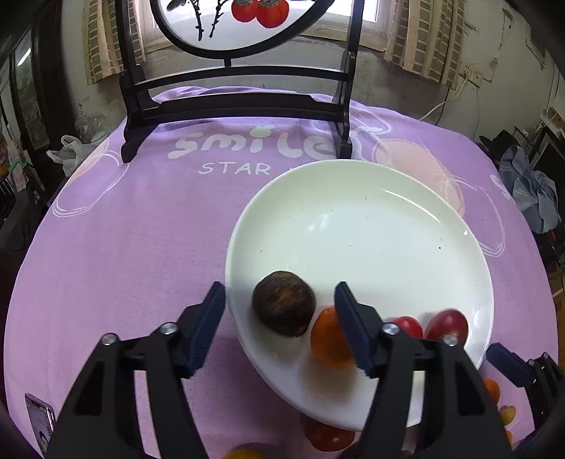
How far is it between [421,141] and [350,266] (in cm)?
30.5

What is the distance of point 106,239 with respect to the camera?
0.607 feet

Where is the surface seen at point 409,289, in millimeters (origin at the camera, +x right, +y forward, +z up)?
(119, 168, -52)

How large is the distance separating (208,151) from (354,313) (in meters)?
0.266

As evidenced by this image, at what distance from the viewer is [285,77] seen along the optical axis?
2.441 feet

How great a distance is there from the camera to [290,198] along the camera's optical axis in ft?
0.670

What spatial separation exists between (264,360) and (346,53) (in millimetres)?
346

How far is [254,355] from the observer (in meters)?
0.110

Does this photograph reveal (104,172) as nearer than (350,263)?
No

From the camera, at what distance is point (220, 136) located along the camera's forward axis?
0.292 metres

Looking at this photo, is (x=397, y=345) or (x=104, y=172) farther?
(x=104, y=172)

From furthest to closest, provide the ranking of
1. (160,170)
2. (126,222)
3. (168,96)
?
1. (168,96)
2. (160,170)
3. (126,222)

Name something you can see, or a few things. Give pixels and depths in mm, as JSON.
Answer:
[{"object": "dark brown round fruit", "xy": [283, 304], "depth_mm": 126}]

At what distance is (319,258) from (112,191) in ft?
0.904

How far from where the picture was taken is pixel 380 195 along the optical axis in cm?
22.4

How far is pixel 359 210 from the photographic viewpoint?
0.711ft

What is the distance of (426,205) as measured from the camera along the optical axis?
0.693 feet

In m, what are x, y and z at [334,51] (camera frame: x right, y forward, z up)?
(0.222, 0.624, 0.725)
